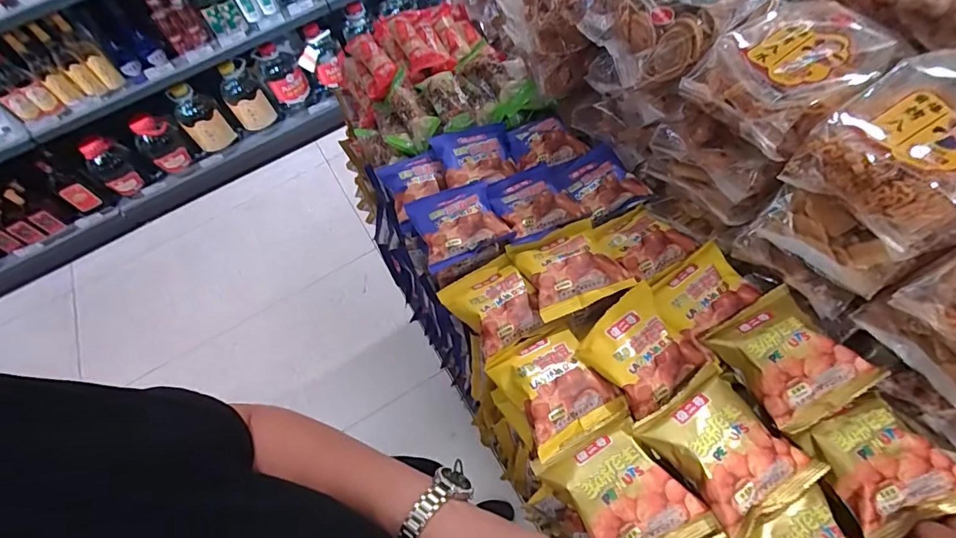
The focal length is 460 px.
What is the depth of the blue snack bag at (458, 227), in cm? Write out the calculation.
Edges: (429, 266), (511, 230)
Physical size ≈ 8.7 cm
Size in the image = sqrt((511 - 429)^2 + (266 - 230)^2) = 90 px
Depth = focal length * physical size / size in the image = 460 * 8.7 / 90 = 44.5 cm
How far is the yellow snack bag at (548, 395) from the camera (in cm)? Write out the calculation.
Edges: (524, 341), (584, 436)
Physical size ≈ 8.9 cm
Size in the image = sqrt((584 - 524)^2 + (436 - 341)^2) = 112 px
Depth = focal length * physical size / size in the image = 460 * 8.9 / 112 = 36.6 cm
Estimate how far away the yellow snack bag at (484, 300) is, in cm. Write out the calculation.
Edges: (465, 324), (530, 282)
Physical size ≈ 6.8 cm
Size in the image = sqrt((530 - 465)^2 + (324 - 282)^2) = 77 px
Depth = focal length * physical size / size in the image = 460 * 6.8 / 77 = 40.6 cm
